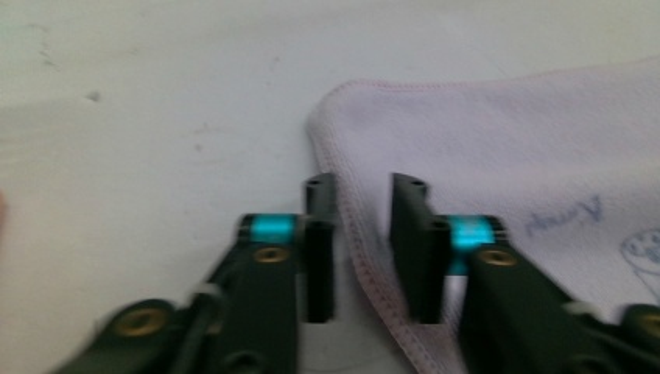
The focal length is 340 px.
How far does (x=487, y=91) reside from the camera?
0.16 meters

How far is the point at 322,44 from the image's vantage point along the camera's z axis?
0.582 ft

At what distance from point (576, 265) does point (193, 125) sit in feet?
0.48

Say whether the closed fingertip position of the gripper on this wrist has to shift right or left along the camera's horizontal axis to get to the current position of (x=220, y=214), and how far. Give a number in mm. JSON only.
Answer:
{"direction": "left", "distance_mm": 49}

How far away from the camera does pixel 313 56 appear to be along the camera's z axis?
0.563ft

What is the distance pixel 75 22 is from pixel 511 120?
0.736 ft

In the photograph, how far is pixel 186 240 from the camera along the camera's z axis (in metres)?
0.12

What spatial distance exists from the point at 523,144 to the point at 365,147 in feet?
0.22

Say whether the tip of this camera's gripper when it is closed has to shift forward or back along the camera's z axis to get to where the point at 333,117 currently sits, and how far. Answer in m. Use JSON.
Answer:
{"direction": "forward", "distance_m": 0.023}

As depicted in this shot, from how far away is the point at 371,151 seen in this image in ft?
0.41

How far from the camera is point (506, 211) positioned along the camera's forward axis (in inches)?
4.25

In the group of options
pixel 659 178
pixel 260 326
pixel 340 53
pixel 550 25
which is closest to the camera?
pixel 260 326

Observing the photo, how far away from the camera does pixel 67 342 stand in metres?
0.10

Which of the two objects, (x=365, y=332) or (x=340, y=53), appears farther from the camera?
(x=340, y=53)

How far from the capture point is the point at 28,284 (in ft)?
0.35

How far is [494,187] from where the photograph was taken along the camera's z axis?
0.12m

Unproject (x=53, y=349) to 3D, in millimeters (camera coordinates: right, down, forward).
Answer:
(-79, 47, 96)

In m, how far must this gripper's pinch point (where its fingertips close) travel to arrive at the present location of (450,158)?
0.04

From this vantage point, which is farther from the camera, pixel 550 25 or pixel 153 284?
pixel 550 25

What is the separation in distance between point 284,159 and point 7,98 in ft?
0.41

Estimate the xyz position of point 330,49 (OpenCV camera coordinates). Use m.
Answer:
(0.000, -0.072, 0.176)

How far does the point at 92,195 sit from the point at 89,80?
0.07m

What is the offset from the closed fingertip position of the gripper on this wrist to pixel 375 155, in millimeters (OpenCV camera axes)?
(7, -19, 12)

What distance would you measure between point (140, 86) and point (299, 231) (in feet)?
0.41

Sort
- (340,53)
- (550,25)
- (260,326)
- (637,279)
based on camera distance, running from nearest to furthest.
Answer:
(260,326), (637,279), (340,53), (550,25)

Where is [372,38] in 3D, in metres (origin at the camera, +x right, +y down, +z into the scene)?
(0.023, -0.080, 0.182)

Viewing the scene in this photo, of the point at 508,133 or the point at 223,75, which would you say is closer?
the point at 508,133
